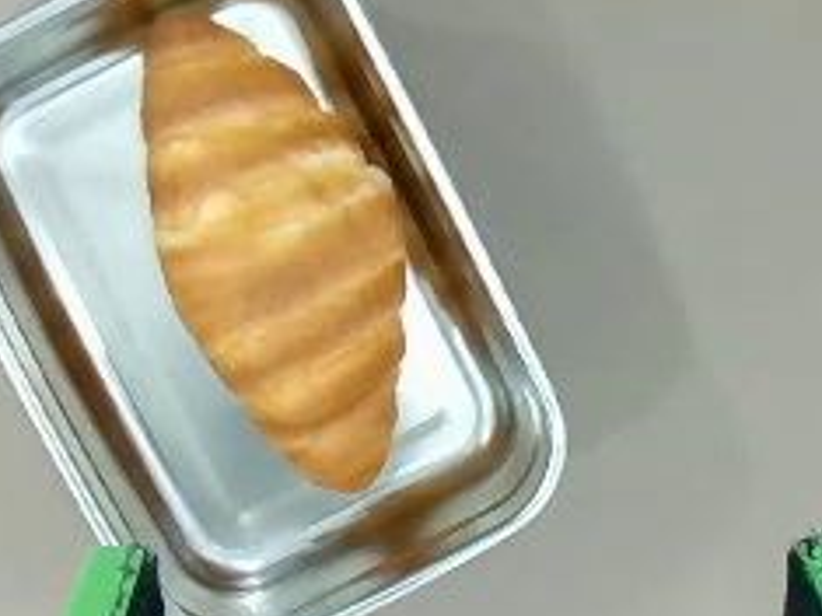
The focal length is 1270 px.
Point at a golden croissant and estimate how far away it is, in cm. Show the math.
Pixel: (274, 211)
Opposite edges: (274, 61), (274, 446)
Span in the image = 446 - 61 = 385 px
Real span ≈ 11.0 cm
Depth = focal length * real span / span in the image = 1270 * 11.0 / 385 = 36.3 cm
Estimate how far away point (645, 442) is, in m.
0.399
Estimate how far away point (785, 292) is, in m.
0.403
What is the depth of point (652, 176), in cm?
39.6
